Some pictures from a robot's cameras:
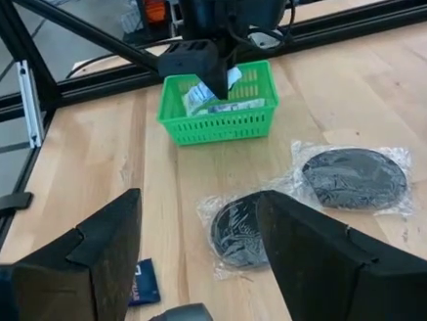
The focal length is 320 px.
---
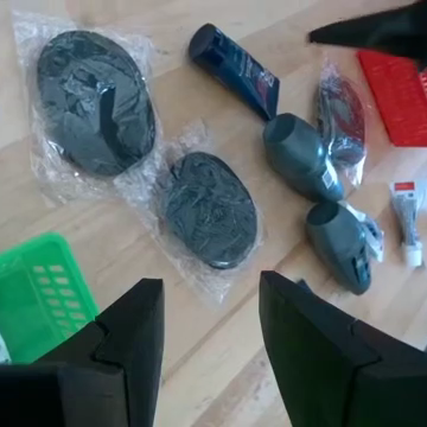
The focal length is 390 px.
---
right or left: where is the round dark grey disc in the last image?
Left.
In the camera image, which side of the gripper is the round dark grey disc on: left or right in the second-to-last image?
Right.
